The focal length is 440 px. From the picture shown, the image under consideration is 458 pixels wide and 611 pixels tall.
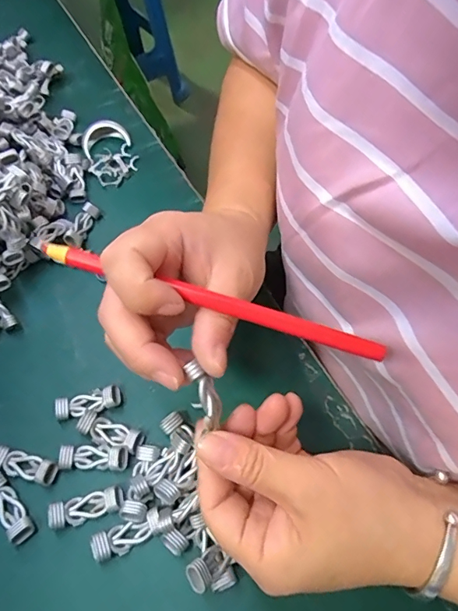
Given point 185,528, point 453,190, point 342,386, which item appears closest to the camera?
point 453,190

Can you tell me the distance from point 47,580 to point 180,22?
6.132ft

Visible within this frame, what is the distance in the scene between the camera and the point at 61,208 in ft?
1.27

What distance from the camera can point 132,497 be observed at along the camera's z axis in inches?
10.93

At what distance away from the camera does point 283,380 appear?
31.6 cm

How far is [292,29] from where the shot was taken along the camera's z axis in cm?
22.1

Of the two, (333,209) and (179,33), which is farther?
(179,33)

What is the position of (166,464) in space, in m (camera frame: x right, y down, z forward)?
(-0.040, 0.100, 0.280)

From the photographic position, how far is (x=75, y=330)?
1.129 feet

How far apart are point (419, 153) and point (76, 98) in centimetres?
39.4

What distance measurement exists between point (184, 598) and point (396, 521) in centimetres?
14.1

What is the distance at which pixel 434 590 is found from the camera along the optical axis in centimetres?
18.5

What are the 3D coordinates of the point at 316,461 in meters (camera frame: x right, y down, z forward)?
(0.039, 0.069, 0.196)

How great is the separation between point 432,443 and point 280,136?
195 millimetres

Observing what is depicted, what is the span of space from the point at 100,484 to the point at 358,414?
0.577 feet

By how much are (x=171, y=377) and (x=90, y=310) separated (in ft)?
0.57

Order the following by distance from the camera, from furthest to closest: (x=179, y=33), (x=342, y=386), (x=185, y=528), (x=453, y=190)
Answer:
(x=179, y=33)
(x=342, y=386)
(x=185, y=528)
(x=453, y=190)

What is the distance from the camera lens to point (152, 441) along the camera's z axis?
0.976ft

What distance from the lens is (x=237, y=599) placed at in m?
0.25

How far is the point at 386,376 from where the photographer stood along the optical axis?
9.17 inches

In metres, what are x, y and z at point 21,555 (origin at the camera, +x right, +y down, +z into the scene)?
(-0.125, 0.150, 0.267)

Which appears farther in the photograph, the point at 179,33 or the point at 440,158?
the point at 179,33

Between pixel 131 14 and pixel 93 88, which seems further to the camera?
pixel 131 14
